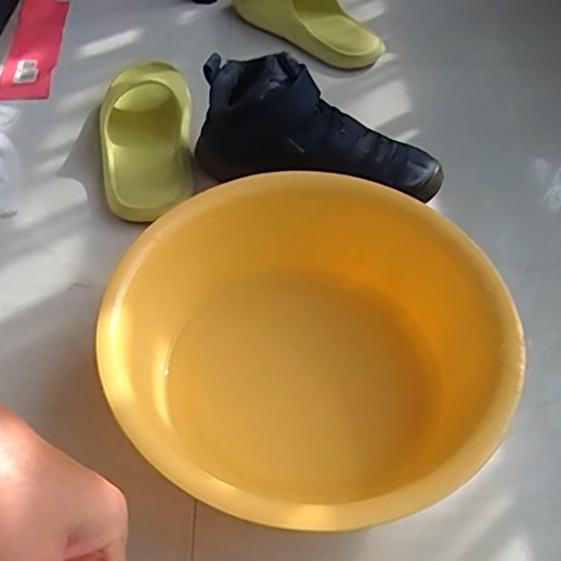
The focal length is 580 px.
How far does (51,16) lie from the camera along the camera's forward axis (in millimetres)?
914

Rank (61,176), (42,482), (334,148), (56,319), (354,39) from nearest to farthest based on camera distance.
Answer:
(42,482) < (56,319) < (334,148) < (61,176) < (354,39)

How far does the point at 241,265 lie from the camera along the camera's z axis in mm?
532

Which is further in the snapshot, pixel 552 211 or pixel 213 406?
pixel 552 211

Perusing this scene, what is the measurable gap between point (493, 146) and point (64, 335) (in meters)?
1.478

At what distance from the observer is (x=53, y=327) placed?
55.7cm

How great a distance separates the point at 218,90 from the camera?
2.082ft

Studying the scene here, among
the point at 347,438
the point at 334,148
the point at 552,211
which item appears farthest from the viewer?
the point at 552,211

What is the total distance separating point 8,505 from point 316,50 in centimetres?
77.4

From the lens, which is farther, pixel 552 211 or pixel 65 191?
pixel 552 211

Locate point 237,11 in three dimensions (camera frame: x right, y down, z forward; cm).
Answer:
(-6.8, -43.0, 93.2)

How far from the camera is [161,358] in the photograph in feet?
1.570

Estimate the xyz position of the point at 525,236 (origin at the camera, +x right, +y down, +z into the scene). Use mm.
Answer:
(718, -128, 1702)

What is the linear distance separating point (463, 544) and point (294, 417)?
166mm

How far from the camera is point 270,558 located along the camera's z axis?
1.418 feet

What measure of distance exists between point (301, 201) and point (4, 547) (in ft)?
1.236

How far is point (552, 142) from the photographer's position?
149.2 cm

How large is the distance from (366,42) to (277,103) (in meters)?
0.332

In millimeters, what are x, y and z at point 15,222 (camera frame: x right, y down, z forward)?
(-288, -63, 636)

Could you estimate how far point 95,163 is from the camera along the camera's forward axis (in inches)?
27.04

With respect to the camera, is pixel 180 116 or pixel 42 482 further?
pixel 180 116

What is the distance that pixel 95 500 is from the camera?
258 mm

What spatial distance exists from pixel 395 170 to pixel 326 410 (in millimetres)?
271
